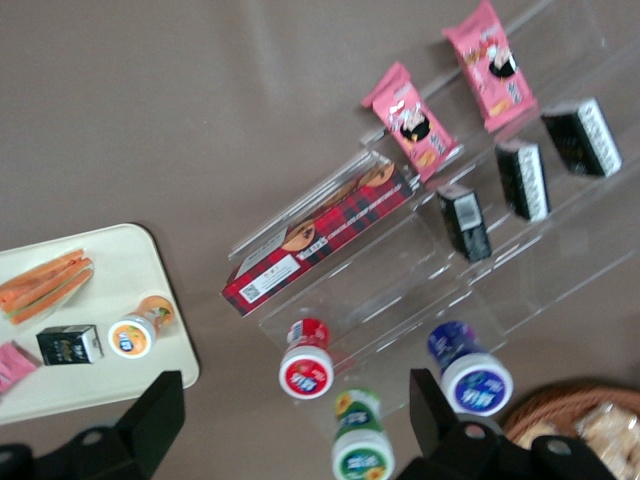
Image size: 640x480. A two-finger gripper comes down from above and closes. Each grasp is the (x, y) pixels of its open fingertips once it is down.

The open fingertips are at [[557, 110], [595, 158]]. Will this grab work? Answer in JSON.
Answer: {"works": false, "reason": "finger_hits_object"}

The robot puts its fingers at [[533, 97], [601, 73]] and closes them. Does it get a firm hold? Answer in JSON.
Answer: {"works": false, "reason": "slips"}

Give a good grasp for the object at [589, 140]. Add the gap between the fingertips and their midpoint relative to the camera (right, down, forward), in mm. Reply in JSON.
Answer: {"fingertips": [[544, 146], [609, 122]], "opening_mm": 66, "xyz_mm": [252, -106, 381]}

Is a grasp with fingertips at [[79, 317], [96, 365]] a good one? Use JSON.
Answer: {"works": true}

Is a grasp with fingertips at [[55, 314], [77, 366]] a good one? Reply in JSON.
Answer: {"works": false, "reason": "blocked"}

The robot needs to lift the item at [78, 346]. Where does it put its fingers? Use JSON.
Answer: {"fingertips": [[40, 328], [100, 332]]}

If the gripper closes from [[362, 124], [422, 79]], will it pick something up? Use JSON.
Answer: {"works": true}

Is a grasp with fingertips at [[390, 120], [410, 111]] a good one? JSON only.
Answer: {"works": false, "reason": "too_narrow"}

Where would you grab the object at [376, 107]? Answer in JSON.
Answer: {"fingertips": [[375, 129], [426, 102]]}

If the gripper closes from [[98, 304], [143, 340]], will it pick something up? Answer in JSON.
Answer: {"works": false, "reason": "finger_hits_object"}

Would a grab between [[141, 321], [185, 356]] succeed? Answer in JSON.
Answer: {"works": false, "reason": "finger_hits_object"}

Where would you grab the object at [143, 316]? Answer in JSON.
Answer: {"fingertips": [[118, 309], [163, 345]]}

